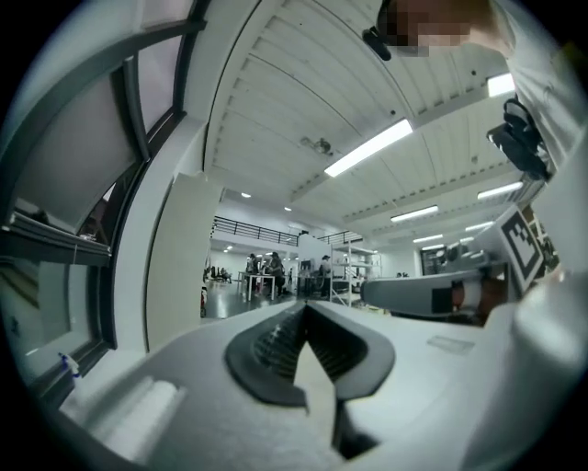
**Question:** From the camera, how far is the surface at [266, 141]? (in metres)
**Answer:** 1.701 m

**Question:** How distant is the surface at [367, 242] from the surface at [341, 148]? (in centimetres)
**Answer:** 363.6 cm

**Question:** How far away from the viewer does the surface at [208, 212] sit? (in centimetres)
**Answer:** 99.2 cm

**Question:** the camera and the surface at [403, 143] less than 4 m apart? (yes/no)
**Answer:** yes

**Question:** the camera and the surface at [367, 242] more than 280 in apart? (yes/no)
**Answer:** no

